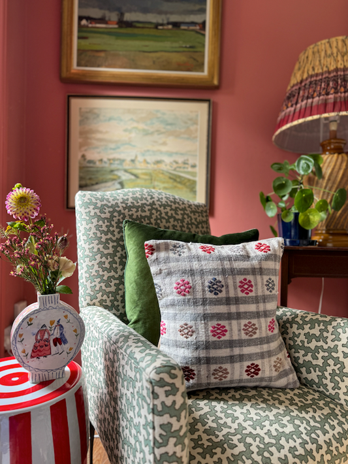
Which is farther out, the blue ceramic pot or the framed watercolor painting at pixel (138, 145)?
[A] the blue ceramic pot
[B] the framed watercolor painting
B

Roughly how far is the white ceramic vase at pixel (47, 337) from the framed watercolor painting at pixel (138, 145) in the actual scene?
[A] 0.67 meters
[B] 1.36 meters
B

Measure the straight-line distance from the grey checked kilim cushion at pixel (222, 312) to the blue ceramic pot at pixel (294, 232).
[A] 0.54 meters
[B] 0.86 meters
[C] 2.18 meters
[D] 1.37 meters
B

